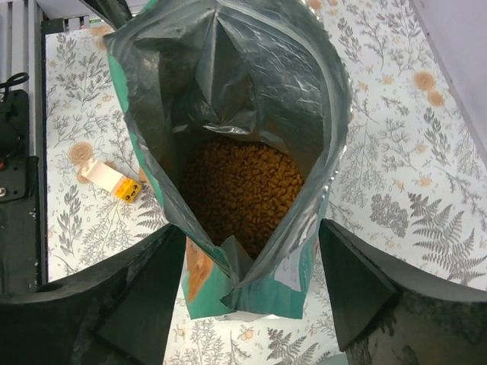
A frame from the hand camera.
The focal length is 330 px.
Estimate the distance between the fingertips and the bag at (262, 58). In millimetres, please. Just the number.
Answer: 105
